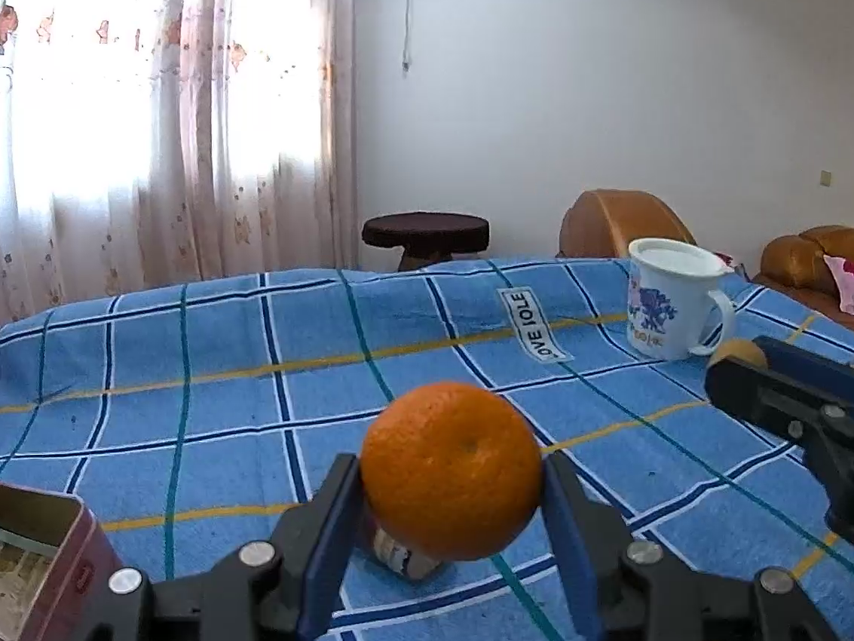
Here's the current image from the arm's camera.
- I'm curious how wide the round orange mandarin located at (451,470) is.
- 1.7 in
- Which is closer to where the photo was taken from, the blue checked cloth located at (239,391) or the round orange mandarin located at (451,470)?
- The round orange mandarin
